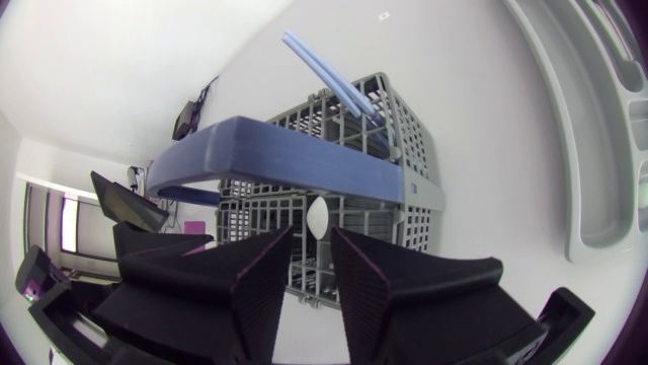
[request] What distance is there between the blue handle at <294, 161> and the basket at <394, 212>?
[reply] Around 6.5 cm
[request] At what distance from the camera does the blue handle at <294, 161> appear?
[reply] Around 6.9 cm
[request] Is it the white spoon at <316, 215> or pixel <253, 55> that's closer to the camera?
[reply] The white spoon at <316, 215>
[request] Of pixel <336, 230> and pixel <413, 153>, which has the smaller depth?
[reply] Pixel <336, 230>
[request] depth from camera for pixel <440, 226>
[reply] Around 19.3 cm
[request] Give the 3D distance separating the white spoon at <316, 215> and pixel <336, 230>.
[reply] Around 4.1 cm
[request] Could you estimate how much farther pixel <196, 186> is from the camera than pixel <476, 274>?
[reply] Around 67.9 cm
